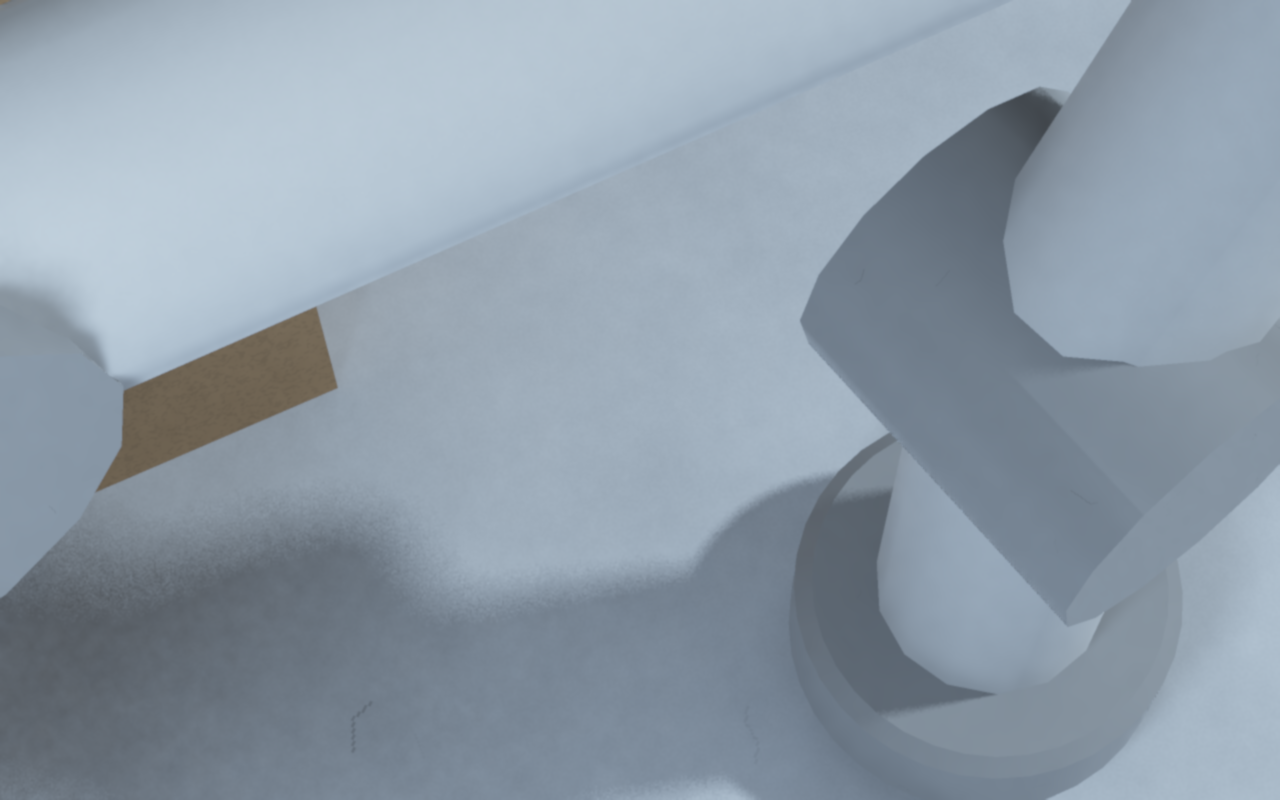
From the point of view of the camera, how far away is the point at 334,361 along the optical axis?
69.6 centimetres

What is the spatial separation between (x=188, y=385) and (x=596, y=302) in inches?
4.40

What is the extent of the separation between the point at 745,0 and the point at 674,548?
0.340 metres

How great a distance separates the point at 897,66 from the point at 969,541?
21.9 centimetres

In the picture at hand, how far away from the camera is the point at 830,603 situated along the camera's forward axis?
632mm

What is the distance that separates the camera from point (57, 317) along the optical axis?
34.4 cm

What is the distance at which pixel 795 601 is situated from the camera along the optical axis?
636 millimetres

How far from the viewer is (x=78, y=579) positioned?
0.672m

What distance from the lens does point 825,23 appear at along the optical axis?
1.159ft

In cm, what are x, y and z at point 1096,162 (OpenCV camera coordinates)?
(7.8, -4.1, 46.0)

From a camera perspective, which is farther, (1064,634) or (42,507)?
(1064,634)

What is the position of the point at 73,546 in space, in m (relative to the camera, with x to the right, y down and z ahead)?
(-0.142, 0.037, 0.676)

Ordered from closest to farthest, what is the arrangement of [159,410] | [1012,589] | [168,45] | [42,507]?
1. [168,45]
2. [42,507]
3. [1012,589]
4. [159,410]

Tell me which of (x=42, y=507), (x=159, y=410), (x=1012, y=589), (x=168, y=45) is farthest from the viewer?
(x=159, y=410)

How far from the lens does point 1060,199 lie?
0.470 meters

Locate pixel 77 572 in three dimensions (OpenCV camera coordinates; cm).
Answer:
(-14.1, 4.3, 67.3)

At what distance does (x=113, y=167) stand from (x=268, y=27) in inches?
1.04

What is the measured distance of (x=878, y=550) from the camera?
63.7 cm

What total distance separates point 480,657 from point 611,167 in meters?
0.315

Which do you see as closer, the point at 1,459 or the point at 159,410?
the point at 1,459

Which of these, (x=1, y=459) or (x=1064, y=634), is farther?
(x=1064, y=634)

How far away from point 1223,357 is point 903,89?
26.4 cm

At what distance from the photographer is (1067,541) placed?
483 mm
